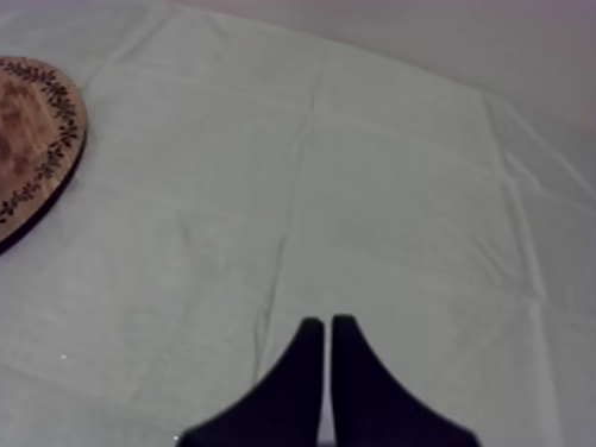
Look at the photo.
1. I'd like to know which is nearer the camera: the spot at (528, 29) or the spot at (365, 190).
The spot at (365, 190).
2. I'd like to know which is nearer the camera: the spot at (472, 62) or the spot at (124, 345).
The spot at (124, 345).
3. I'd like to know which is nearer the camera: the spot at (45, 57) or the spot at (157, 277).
The spot at (157, 277).
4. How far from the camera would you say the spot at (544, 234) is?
41.2 centimeters.
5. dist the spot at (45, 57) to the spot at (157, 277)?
34.7 centimeters.
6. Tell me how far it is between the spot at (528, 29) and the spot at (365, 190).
35.7 centimeters.
